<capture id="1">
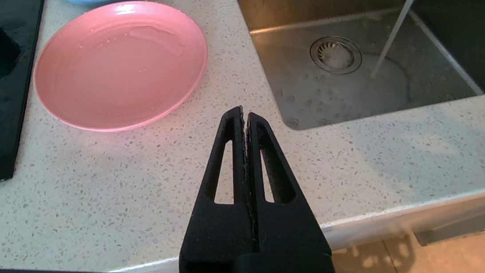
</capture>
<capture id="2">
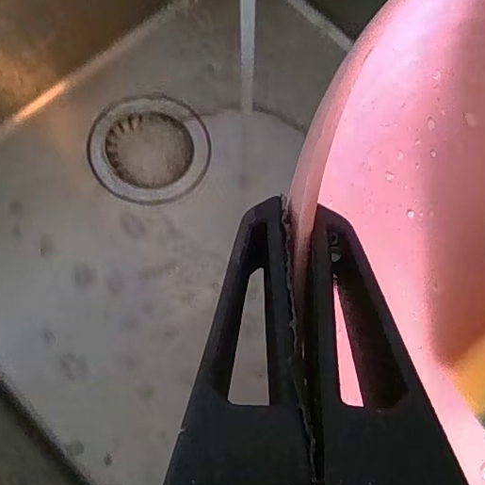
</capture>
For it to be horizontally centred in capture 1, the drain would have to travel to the left.
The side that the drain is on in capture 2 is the left.
